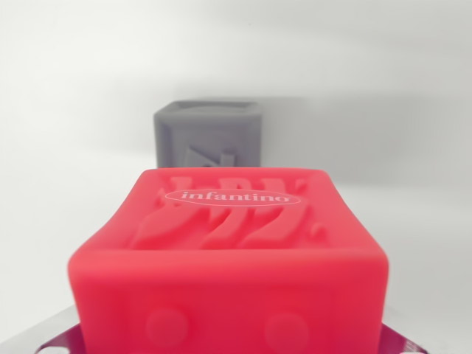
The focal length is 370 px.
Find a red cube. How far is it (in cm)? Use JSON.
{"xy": [195, 298], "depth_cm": 6.8}
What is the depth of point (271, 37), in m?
0.23
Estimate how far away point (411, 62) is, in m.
0.23
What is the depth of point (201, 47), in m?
0.23
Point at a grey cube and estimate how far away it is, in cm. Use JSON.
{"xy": [199, 133], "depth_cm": 19.1}
